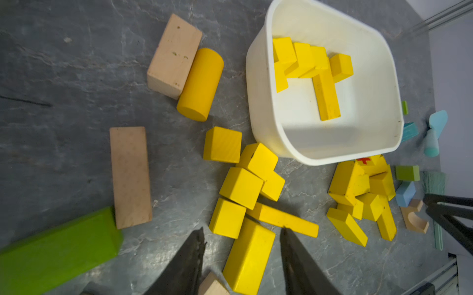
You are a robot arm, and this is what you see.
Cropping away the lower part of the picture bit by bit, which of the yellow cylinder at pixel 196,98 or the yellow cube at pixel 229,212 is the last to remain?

the yellow cylinder

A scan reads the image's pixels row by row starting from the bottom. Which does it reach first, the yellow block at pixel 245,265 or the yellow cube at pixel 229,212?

the yellow block

